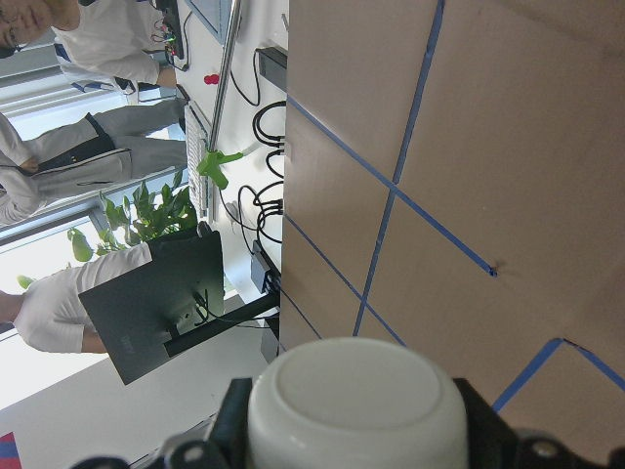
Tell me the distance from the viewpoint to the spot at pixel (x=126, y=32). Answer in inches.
55.1 inches.

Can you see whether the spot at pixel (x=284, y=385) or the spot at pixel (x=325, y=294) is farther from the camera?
The spot at pixel (x=325, y=294).

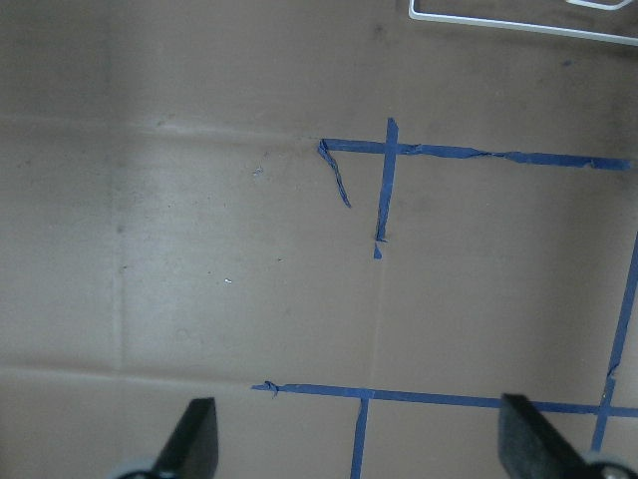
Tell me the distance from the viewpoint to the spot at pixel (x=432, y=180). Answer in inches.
16.6 inches.

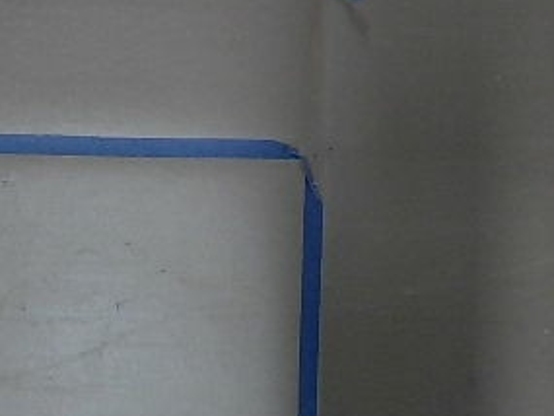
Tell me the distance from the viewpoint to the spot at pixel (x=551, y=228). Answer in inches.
18.5 inches.

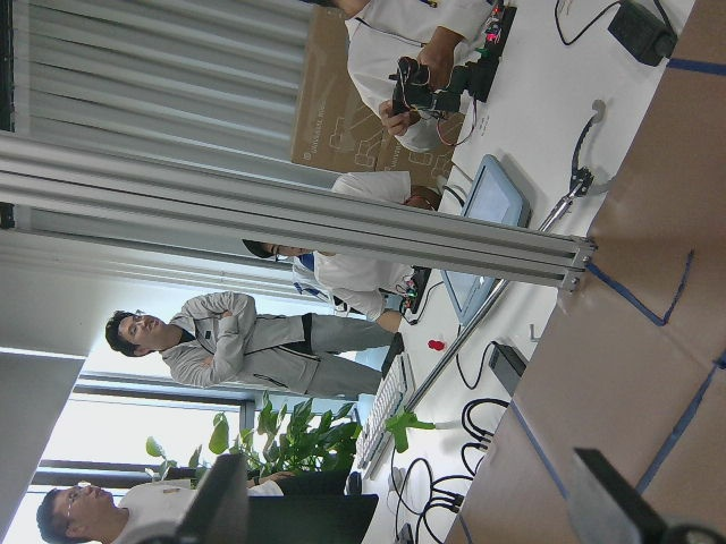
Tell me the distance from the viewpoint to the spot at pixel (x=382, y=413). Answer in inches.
56.6 inches.

